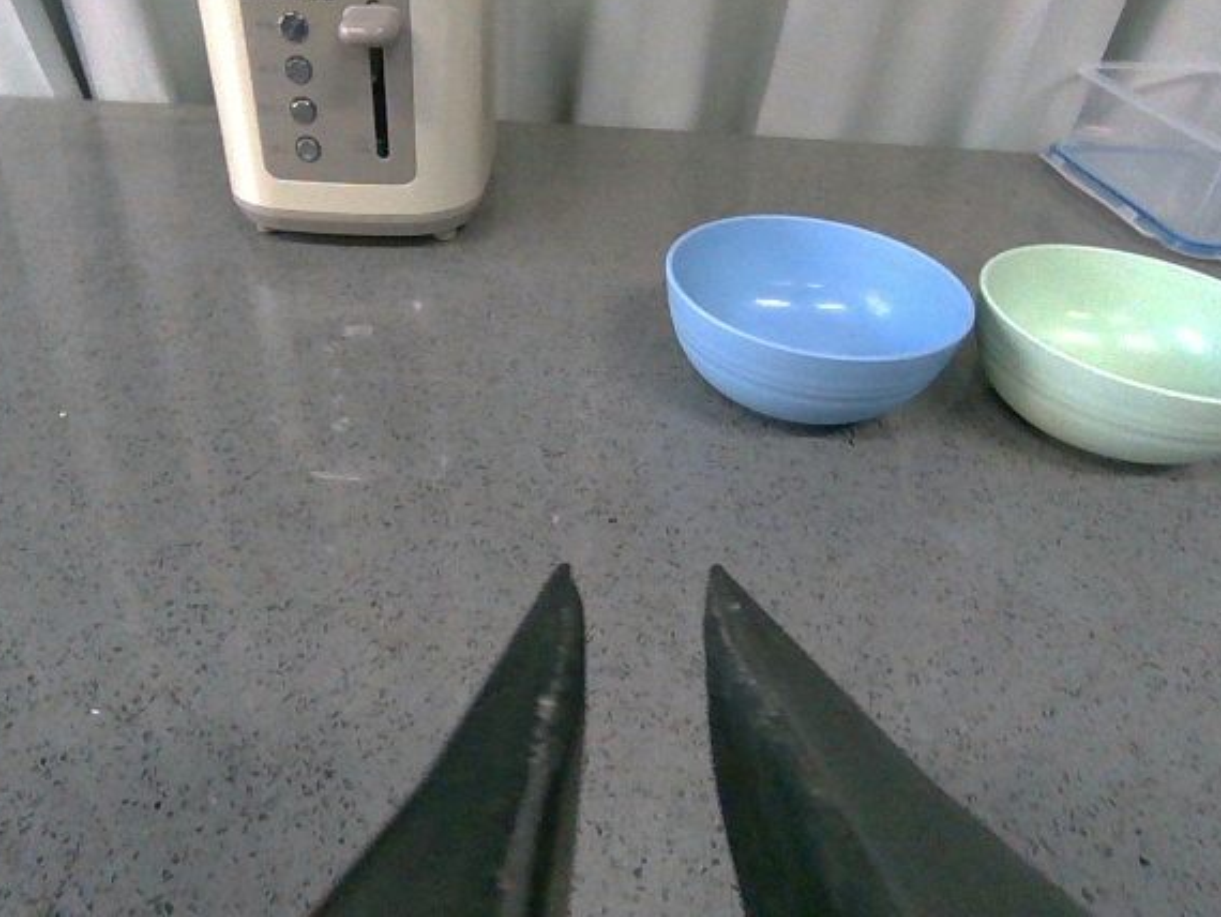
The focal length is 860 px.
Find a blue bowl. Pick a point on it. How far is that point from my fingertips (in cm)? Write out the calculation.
Where the fingertips would meet: pixel (625, 596), depth ≈ 10.2 cm
Blue bowl: pixel (819, 322), depth ≈ 42.0 cm
Forward = object depth - fingertip depth = 42.0 - 10.2 = 31.8 cm
Right of the fingertips ≈ 12.4 cm
Down from the fingertips ≈ -6.7 cm
Distance = √(forward² + right² + down²) = √(31.8² + 12.4² + (-6.7)²) = 34.8 cm
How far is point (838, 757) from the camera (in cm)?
6.8
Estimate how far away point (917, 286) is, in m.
0.396
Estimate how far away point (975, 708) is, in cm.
26.1
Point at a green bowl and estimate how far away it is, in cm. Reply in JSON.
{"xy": [1104, 343], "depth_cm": 41.5}
